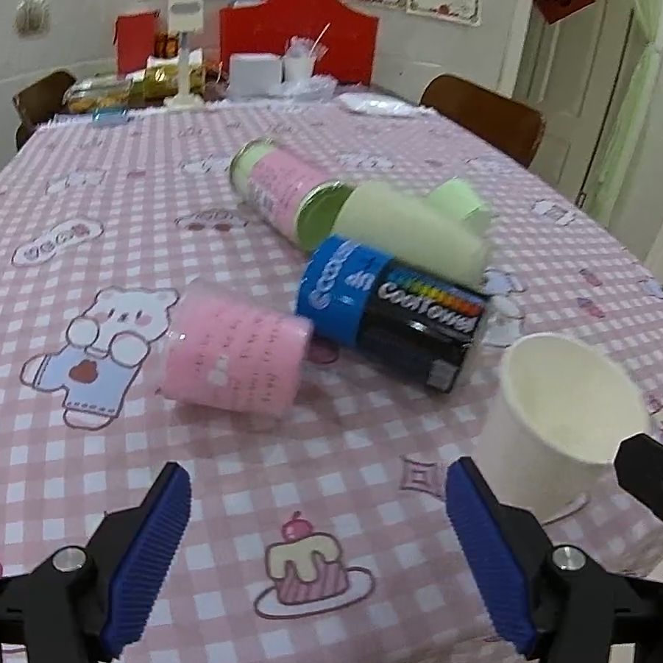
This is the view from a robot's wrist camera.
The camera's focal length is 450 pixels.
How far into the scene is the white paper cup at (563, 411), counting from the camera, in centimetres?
19.9cm
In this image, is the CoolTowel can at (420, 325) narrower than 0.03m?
no
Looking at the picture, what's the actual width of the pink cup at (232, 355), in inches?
2.6in
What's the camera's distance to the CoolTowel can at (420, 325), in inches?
9.6in
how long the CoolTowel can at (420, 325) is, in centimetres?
10.8cm
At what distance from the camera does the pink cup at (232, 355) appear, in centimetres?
21.2cm
